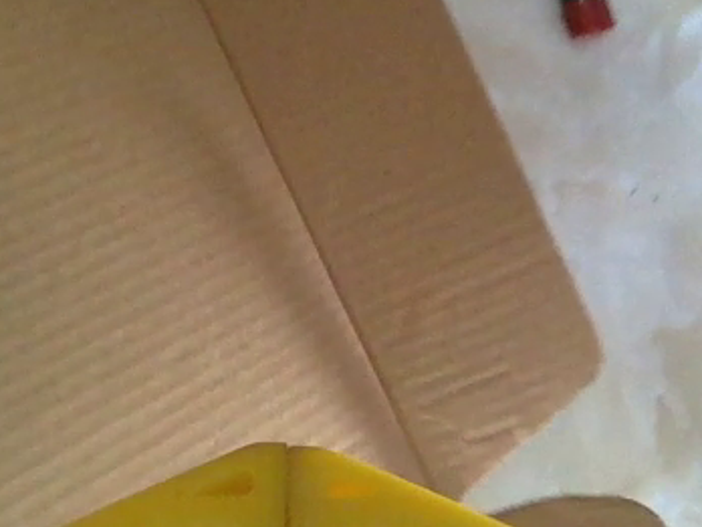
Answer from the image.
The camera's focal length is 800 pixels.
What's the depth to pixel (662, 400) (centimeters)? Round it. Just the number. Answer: 23
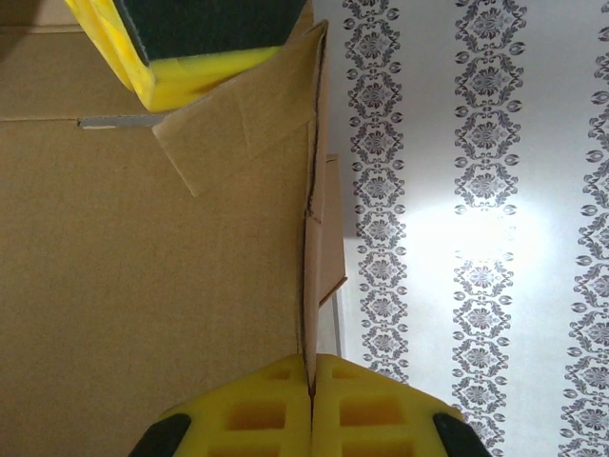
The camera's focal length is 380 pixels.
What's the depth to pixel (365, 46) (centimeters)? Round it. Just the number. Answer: 47
